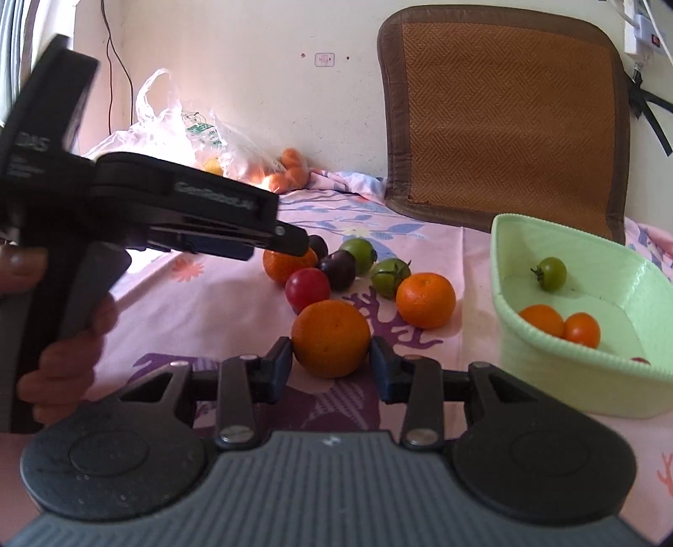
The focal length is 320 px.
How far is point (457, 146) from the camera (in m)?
0.383
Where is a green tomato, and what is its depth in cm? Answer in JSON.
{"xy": [389, 272], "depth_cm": 20.3}
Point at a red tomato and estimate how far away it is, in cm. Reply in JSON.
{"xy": [307, 285], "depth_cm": 19.3}
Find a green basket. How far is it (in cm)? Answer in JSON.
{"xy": [594, 287], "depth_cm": 19.8}
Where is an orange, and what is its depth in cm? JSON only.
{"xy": [330, 333], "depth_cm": 12.5}
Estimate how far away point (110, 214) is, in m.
0.096
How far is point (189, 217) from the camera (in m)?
0.117
